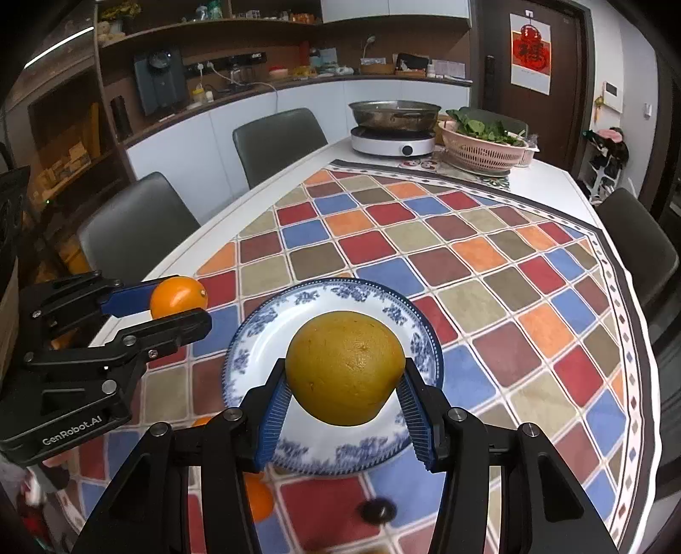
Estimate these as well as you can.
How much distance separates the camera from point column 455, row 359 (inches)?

Approx. 9.6in

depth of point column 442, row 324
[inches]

Approx. 10.8in

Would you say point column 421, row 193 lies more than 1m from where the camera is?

No

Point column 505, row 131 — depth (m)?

Approx. 0.526m

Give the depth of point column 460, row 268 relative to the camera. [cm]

Approx. 33.0cm

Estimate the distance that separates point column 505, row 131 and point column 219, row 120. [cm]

Approx. 105.0cm

